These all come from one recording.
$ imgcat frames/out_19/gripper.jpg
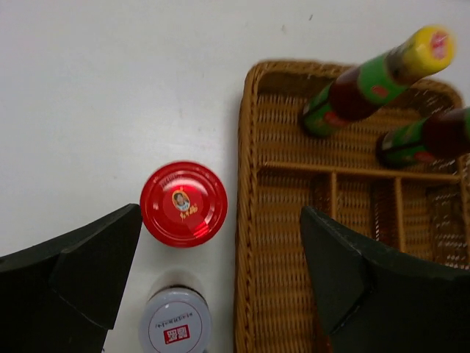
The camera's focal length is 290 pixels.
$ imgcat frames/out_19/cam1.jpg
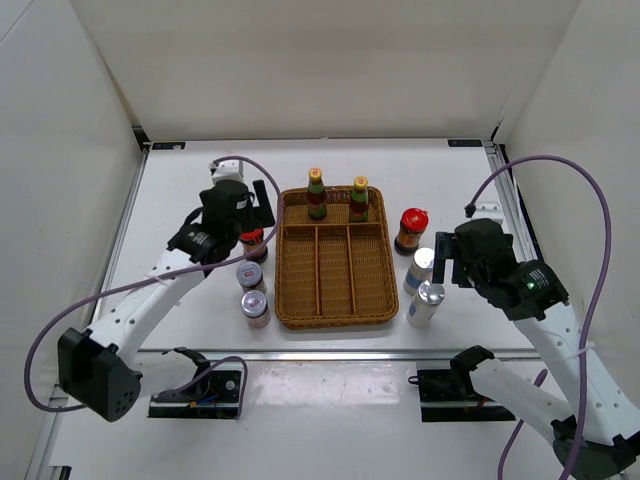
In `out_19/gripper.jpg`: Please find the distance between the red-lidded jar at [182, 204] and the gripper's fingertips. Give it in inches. 2.8 inches.
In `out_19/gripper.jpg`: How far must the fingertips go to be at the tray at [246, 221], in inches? 6.0 inches.
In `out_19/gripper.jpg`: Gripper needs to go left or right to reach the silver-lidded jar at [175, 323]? Left.
